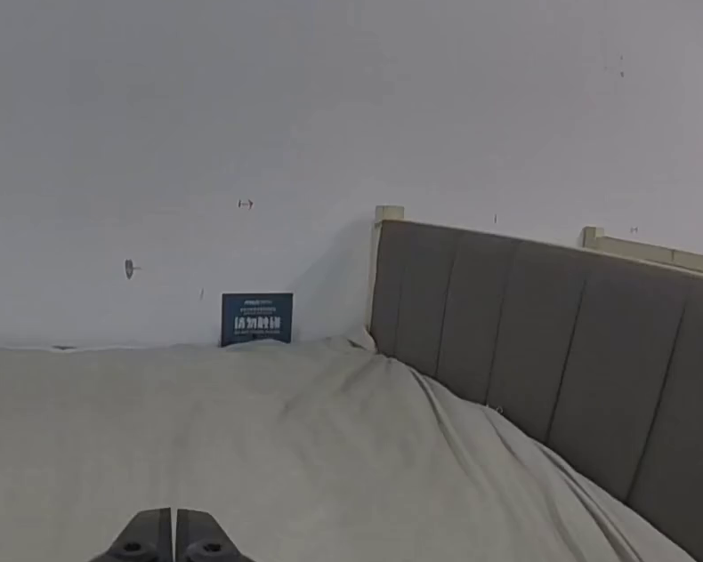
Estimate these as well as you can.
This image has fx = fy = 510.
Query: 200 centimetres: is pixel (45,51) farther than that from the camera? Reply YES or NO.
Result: NO
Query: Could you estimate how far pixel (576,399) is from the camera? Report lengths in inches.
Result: Estimated at 24.6 inches.
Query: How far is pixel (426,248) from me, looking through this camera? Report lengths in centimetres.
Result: Depth: 101.5 centimetres.
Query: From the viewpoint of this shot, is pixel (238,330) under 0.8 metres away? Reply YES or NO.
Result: NO
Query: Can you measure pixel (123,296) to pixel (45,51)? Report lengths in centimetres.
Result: Somewhere around 61.1 centimetres.
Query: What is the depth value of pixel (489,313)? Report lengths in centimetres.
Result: Estimated at 81.5 centimetres.
